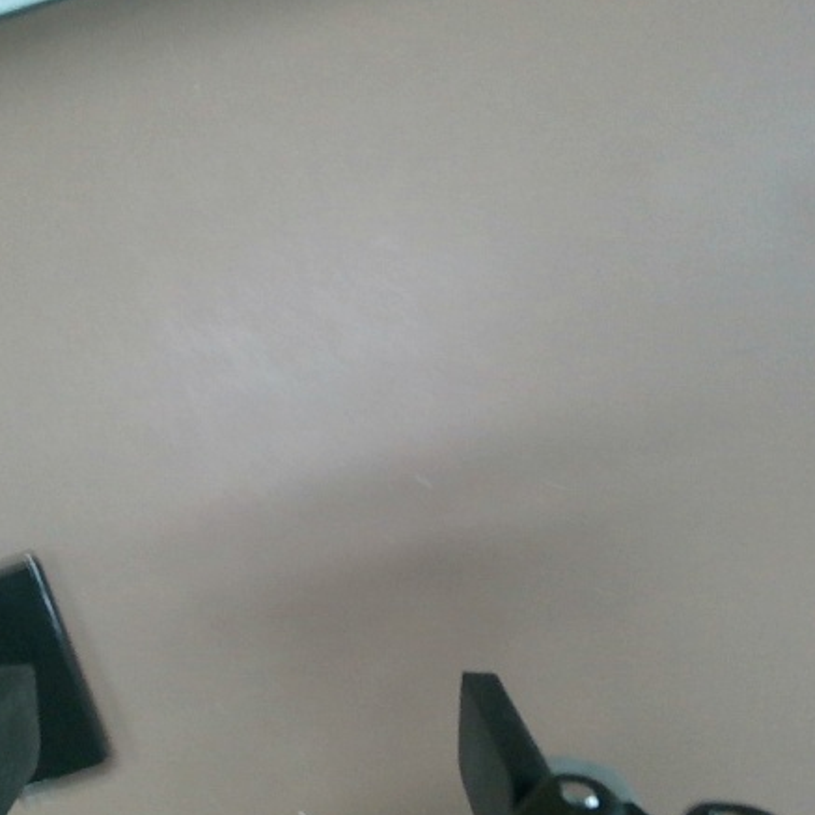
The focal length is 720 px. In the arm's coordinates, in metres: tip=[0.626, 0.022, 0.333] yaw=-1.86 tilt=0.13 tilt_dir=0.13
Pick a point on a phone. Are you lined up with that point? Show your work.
Phone: pixel (2, 610)
Spot straight below the gripper: (309, 511)
Gap right in the image ≈ -0.217 m
Gap up in the image ≈ -0.068 m
Image right, in the arm's axes = (cos(yaw), sin(yaw)) = (cos(-1.86), sin(-1.86)) = (-0.285, -0.958)
Image up, in the arm's axes = (-sin(yaw), cos(yaw)) = (0.958, -0.285)
Move = gap right × image right + gap up × image up = -0.217 × (-0.285, -0.958) + (-0.068) × (0.958, -0.285) = (-0.003, 0.227) m
Target = tip + move = (0.626, 0.022) + (-0.003, 0.227) = (0.623, 0.249) m
Length of the move = √((-0.003)² + 0.227²) = 0.227 m
Lined up (within 0.02 m)? 0.227 ≥ 0.02, so no
